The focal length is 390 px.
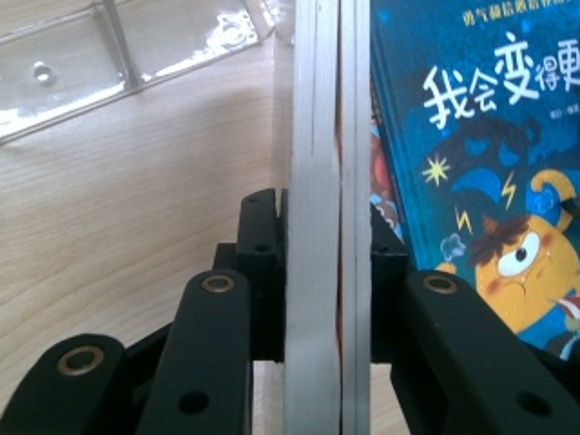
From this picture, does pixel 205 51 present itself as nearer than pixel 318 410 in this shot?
No

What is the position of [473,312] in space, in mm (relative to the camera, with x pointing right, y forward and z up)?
(32, 70, -17)

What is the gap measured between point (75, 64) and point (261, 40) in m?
0.103

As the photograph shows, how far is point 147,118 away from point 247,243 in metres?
0.154

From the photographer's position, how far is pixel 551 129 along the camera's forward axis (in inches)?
10.05

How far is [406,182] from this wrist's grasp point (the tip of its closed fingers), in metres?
0.135

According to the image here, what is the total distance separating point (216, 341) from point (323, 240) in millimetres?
27

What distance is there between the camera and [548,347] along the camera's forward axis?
0.270 m

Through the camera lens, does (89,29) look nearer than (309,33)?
No

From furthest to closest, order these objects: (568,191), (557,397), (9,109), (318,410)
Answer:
(568,191), (9,109), (318,410), (557,397)

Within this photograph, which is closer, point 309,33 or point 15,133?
point 309,33

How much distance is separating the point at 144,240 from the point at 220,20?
131 millimetres

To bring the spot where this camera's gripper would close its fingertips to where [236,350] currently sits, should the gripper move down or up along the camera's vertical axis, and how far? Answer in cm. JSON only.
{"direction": "down", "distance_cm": 1.8}

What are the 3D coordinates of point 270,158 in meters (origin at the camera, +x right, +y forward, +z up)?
(-0.012, 0.234, 0.035)

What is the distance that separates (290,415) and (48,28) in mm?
220

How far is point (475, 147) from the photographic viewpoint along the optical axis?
0.787 ft

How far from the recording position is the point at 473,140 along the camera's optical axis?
239mm

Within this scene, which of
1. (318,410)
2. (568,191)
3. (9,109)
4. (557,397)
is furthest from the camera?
(568,191)

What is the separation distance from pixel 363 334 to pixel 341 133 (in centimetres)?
3.9

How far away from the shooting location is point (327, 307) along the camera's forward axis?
2.91 inches

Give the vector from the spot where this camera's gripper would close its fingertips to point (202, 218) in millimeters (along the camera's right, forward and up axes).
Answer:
(-53, 113, 1)

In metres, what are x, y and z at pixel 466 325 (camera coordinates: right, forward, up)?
(0.029, 0.067, -0.018)

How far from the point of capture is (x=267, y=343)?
0.084m

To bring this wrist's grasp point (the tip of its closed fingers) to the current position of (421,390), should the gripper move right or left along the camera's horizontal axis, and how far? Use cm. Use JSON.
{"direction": "right", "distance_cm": 2.1}

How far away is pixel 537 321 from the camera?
10.46 inches

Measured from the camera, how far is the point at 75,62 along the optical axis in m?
0.199

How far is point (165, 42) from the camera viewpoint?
21.1 cm
